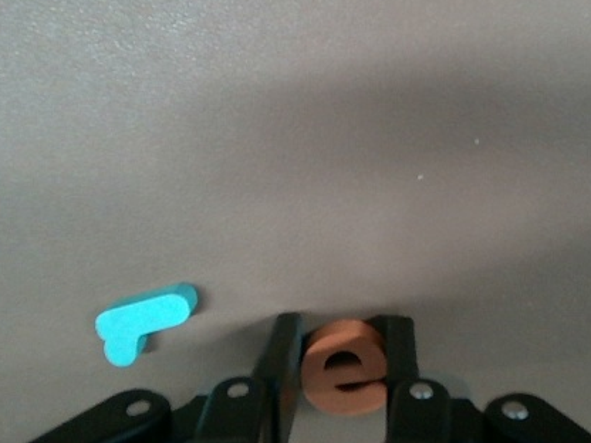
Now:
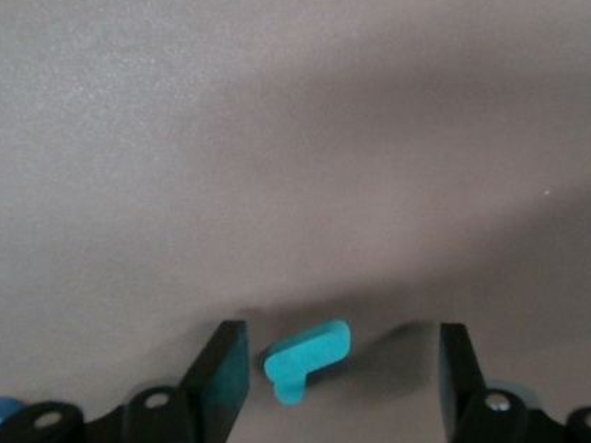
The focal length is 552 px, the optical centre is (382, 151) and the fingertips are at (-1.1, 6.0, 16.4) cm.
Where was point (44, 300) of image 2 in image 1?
out of view
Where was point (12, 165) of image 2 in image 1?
out of view
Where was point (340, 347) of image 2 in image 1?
[179, 309]
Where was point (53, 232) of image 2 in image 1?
out of view
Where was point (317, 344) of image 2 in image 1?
[155, 304]
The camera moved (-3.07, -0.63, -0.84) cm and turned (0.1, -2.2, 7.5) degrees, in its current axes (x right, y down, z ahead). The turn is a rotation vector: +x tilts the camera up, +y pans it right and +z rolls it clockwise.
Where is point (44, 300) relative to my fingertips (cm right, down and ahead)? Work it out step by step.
In image 1: out of view, so can't triangulate
Estimated depth ~ 15.9 cm
Right of the camera ~ -9.9 cm
Down from the camera ~ 4.4 cm
Offset = (right, down, depth) - fingertips = (-9.9, 4.4, 15.9) - (-1.1, 6.0, 16.4) = (-8.8, -1.6, -0.5) cm
Between the fingers? no
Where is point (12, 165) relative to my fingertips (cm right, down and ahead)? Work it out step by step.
In image 1: out of view, so can't triangulate
Estimated depth ~ 15.3 cm
Right of the camera = (x - centre x) * depth / focal length = (12 - 382) * 15.3 / 552 = -10.3 cm
Down from the camera = (y - centre y) * depth / focal length = (165 - 151) * 15.3 / 552 = 0.4 cm
Offset = (right, down, depth) - fingertips = (-10.3, 0.4, 15.3) - (-1.1, 6.0, 16.4) = (-9.2, -5.6, -1.1) cm
Between the fingers? no
